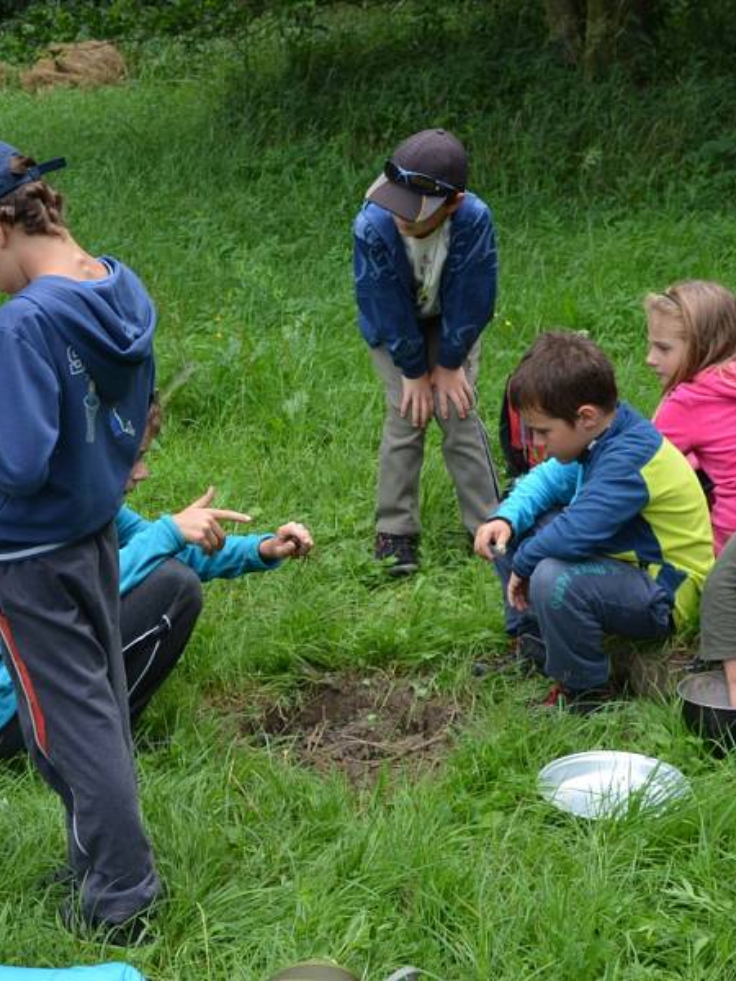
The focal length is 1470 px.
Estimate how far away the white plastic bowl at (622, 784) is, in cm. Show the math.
Endpoints: (537, 784), (688, 784)
Real size ~ 35.1 cm
Size in pixels = 688 - 537 = 151 px
Distance from the camera = focal length * real size / size in pixels = 1470 * 35.1 / 151 = 341.7 cm
